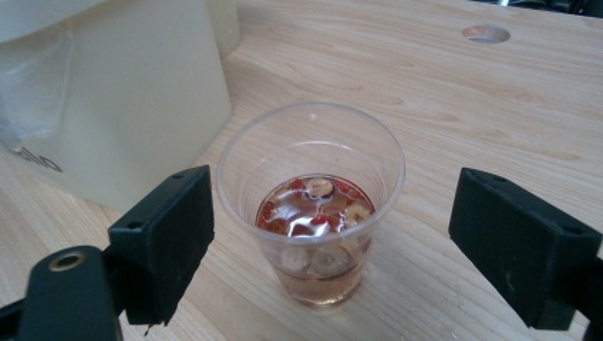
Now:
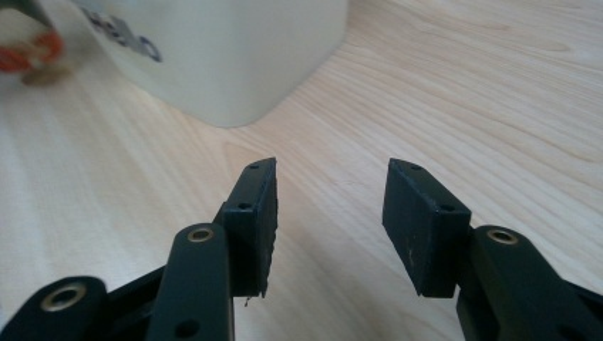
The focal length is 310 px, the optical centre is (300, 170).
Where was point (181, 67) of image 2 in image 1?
[80, 172]
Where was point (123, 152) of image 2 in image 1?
[41, 246]
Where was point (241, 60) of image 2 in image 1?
[129, 160]
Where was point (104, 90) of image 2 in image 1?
[22, 189]
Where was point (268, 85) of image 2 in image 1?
[162, 170]
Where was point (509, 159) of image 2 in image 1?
hidden
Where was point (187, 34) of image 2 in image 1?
[77, 152]
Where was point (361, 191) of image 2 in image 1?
[241, 247]
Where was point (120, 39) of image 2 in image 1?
[27, 153]
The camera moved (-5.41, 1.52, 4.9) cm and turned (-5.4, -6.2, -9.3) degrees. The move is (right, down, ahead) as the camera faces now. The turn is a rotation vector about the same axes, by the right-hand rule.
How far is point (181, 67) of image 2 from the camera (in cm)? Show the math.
In image 1: (80, 172)
Lens distortion: small
Without the rotation = (80, 172) rotated by (5.4, 6.2, 9.3) degrees = (130, 113)
Disparity in x = 130 - 181 = -51 px
Pixels from centre = 130 - 300 = -170 px
Depth = (focal length * move right - pixels from centre * move ahead) / disparity = (310 * (-5.41) - (-170) * 4.9) / (-51) = (-1677.1 - (-833)) / (-51) = -844.1 / (-51) = 16.6 cm
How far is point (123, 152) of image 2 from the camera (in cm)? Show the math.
In image 1: (41, 246)
Lens distortion: small
Without the rotation = (41, 246) rotated by (5.4, 6.2, 9.3) degrees = (90, 175)
Disparity in x = 90 - 123 = -33 px
Pixels from centre = 90 - 300 = -210 px
Depth = (focal length * move right - pixels from centre * move ahead) / disparity = (310 * (-5.41) - (-210) * 4.9) / (-33) = (-1677.1 - (-1029)) / (-33) = -648.1 / (-33) = 19.6 cm
